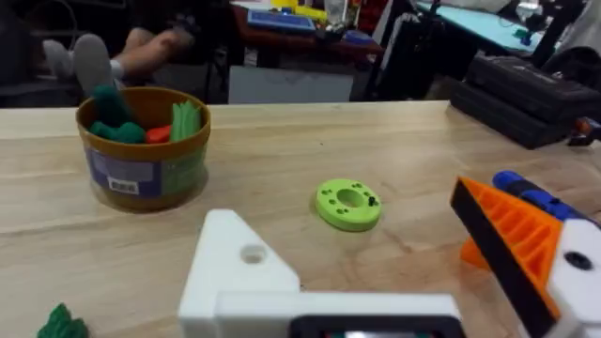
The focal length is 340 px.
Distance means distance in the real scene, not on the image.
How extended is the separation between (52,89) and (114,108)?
3.324 feet

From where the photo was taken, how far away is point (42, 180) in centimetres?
41.3

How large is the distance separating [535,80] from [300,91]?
110.0cm

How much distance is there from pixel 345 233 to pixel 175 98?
28.1 cm

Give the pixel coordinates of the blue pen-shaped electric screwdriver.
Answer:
[535,196]

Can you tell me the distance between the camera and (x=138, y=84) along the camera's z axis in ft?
5.025

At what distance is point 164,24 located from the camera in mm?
1809

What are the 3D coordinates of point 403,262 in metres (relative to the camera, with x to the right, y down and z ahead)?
(0.126, 0.107, 0.408)

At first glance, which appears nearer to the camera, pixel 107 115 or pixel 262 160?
pixel 107 115

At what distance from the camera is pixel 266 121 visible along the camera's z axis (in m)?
0.633

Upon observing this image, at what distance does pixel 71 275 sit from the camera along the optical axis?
32.1 cm

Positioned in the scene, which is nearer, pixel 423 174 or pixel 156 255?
pixel 156 255

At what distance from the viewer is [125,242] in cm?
36.2

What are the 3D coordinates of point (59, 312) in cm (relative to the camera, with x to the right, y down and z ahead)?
(-18.5, 10.8, 26.5)

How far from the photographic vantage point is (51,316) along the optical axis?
0.866 feet

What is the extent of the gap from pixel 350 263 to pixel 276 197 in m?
0.134

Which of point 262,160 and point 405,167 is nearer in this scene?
point 262,160

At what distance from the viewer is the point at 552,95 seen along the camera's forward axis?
68.7cm
